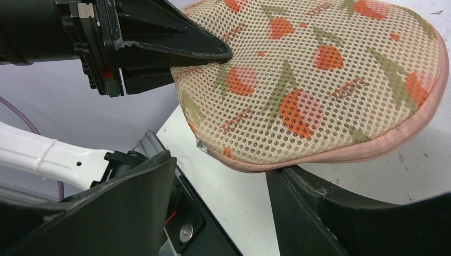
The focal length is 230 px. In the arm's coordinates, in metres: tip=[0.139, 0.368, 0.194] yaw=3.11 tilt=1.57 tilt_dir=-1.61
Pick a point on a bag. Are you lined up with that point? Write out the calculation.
Bag: at (324, 93)
Going straight down, the gripper lands at: (219, 156)
Error right in the picture ≈ 0.072 m
Error up in the picture ≈ 0.011 m
Picture right, in the arm's axes = (cos(yaw), sin(yaw)) = (cos(3.11), sin(3.11)) = (-1.000, 0.032)
Picture up, in the arm's axes = (-sin(yaw), cos(yaw)) = (-0.032, -1.000)
Move = error right × picture right + error up × picture up = 0.072 × (-1.000, 0.032) + 0.011 × (-0.032, -1.000) = (-0.072, -0.009) m
Goal = tip + move = (0.139, 0.368) + (-0.072, -0.009) = (0.067, 0.359) m
Length of the move = √((-0.072)² + (-0.009)²) = 0.073 m
Lined up (within 0.02 m)? 0.073 ≥ 0.02, so no
